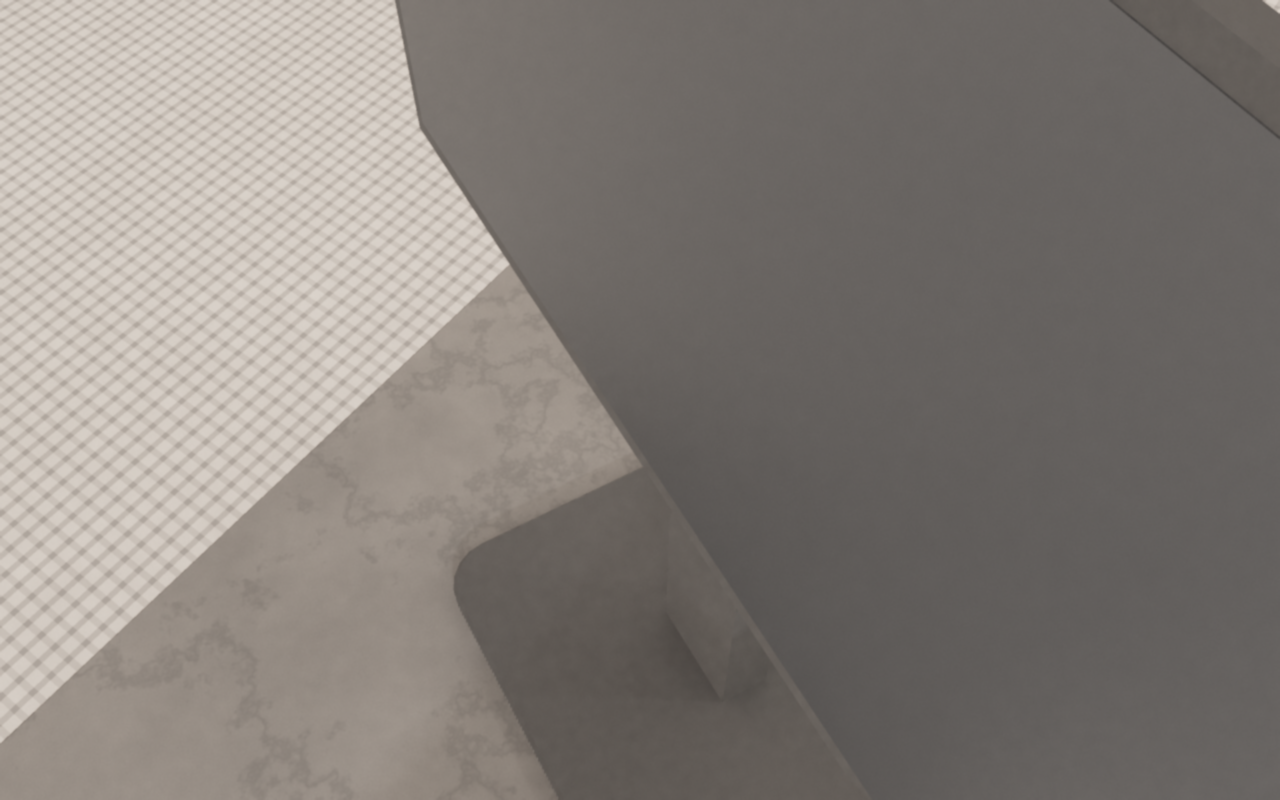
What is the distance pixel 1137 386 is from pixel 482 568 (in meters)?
0.470

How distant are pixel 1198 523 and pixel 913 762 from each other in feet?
0.617

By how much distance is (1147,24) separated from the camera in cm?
17.5

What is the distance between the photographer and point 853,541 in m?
0.346

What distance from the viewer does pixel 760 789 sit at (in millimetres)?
573

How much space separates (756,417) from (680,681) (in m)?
0.266

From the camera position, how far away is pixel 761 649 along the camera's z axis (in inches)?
22.37

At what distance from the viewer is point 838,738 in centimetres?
42.9

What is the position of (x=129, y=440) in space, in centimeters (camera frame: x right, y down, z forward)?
(-60.1, 4.8, 144.6)

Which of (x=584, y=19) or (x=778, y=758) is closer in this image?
(x=584, y=19)

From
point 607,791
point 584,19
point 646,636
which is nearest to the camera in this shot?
point 584,19

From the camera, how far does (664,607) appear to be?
2.056 feet

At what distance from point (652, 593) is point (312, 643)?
0.574 ft

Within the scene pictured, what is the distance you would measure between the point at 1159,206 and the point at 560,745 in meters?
0.458

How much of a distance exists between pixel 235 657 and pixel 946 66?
51.5cm

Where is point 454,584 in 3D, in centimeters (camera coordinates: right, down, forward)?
(-9.6, 9.5, 63.6)

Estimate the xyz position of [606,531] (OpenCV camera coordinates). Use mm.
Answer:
(-18, 70, 652)

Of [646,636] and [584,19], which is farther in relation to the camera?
[646,636]

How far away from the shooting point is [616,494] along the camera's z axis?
0.665m

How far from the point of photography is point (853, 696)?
1.306ft

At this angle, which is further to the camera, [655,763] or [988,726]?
[655,763]

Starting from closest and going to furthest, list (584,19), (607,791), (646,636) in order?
(584,19)
(607,791)
(646,636)

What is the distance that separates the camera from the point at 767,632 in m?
0.453
